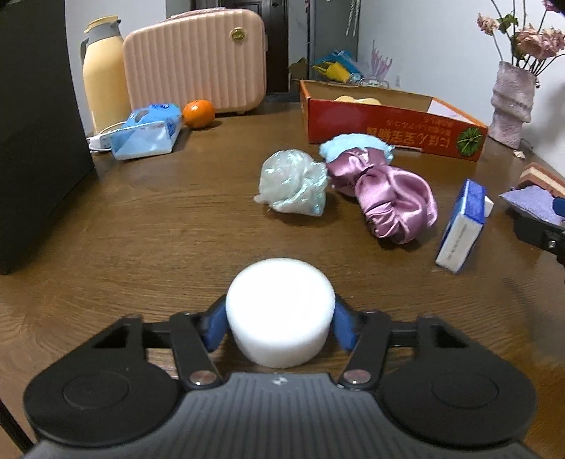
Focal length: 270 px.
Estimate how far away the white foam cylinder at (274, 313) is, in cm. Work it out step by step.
Physical size ≈ 5.2 cm
Opposite edges: (226, 313), (333, 313)
Size in pixels = 333 - 226 = 107 px
Distance = focal length · physical size / size in pixels = 270 · 5.2 / 107 = 13.1 cm
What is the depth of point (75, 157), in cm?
30.3
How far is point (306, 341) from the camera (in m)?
0.115
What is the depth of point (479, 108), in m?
0.815
